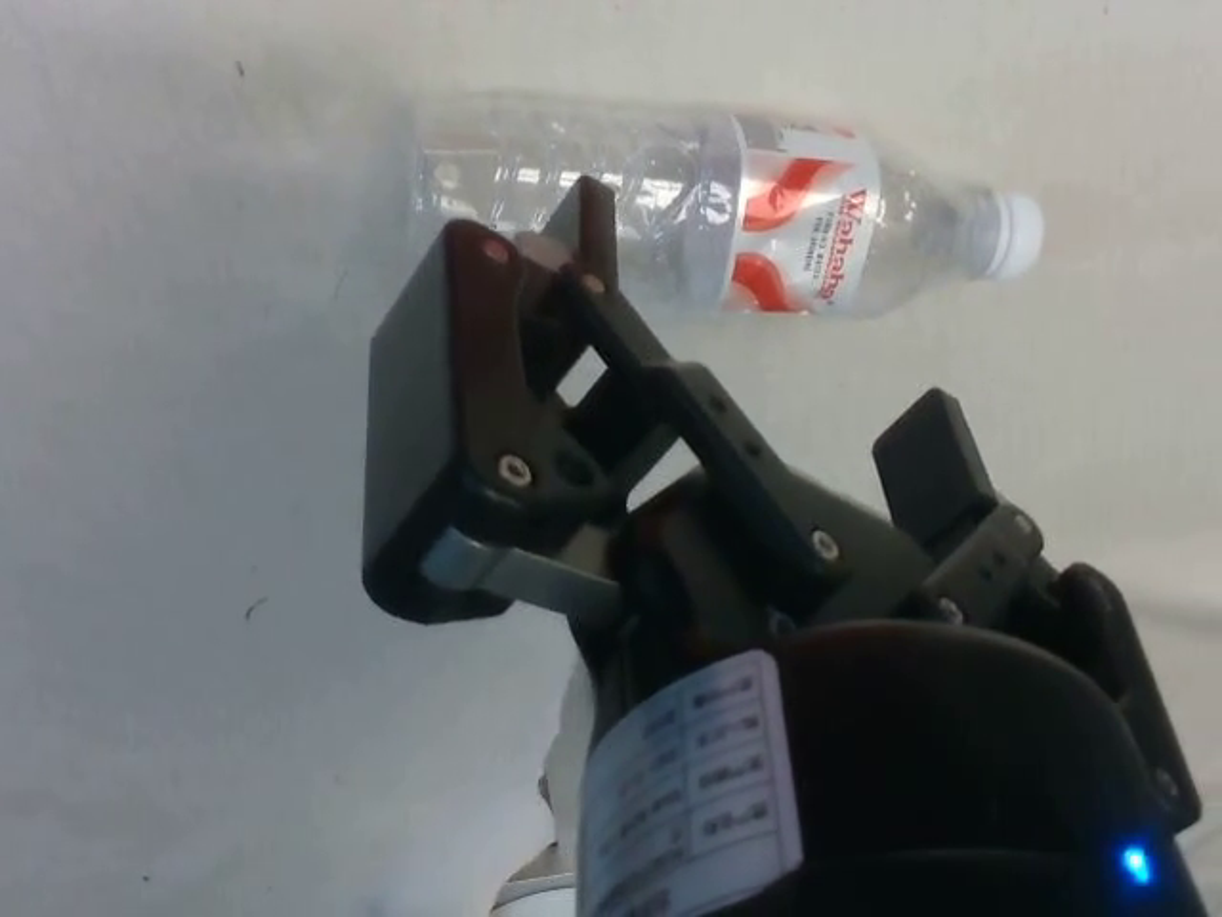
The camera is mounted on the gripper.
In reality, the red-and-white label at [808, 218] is 46 millimetres wide.
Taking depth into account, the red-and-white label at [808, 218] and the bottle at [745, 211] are 22 millimetres apart.
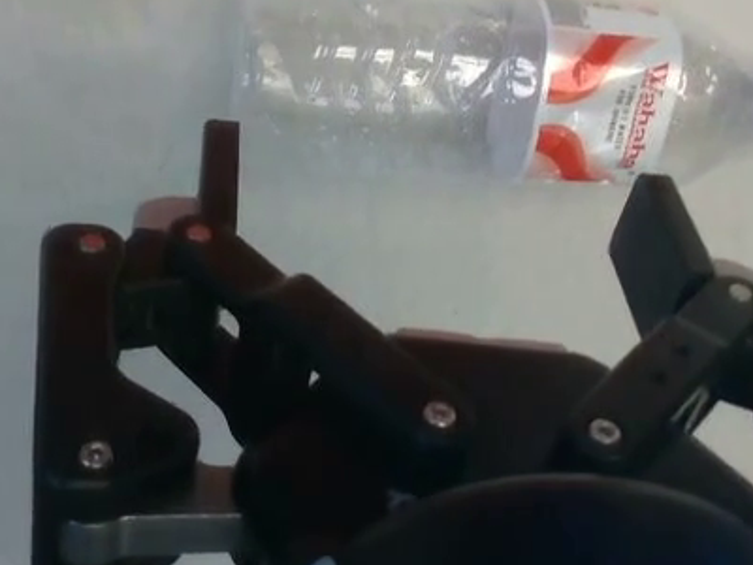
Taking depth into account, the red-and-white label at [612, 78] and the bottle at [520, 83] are 32 millimetres apart.
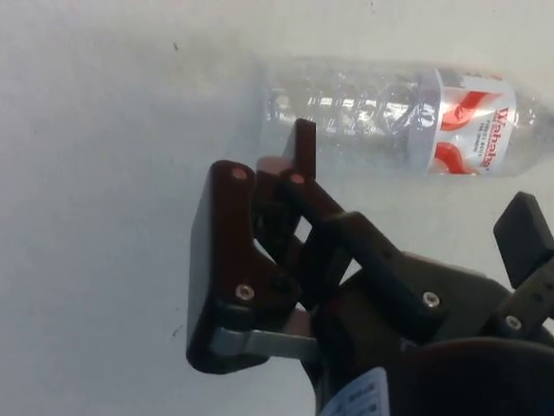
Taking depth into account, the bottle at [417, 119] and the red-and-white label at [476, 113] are 36 millimetres apart.
